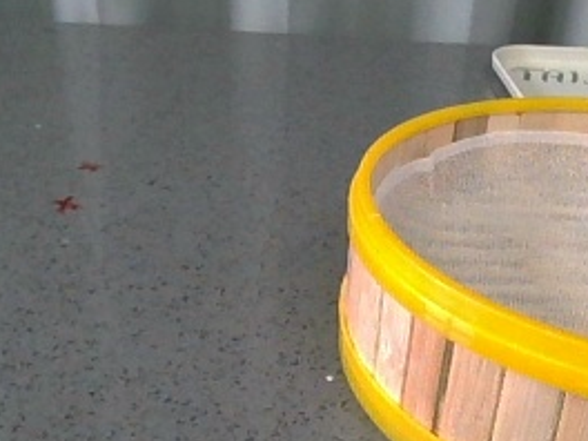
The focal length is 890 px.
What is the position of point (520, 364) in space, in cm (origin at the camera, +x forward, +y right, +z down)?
(24.0, 6.2, 4.0)

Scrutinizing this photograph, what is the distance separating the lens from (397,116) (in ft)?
1.95

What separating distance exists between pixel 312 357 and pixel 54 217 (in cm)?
16.9

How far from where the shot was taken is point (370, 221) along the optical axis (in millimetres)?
294

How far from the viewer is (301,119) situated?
1.904 ft

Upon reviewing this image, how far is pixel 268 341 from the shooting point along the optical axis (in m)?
0.34

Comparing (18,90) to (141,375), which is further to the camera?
(18,90)

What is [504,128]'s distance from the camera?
1.327 ft

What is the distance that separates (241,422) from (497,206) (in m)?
0.16

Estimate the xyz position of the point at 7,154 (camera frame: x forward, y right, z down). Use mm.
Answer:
(507, -160, -36)

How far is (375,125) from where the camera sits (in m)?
0.57

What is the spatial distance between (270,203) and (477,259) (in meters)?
0.14

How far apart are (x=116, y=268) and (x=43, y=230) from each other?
0.05m

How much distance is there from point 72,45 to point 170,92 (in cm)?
14.1

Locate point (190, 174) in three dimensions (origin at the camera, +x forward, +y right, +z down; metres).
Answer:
(0.488, -0.056, -0.024)

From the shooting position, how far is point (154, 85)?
63.4 cm

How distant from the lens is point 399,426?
283mm

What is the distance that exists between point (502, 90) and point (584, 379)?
46.2 cm

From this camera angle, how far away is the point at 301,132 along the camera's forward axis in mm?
557
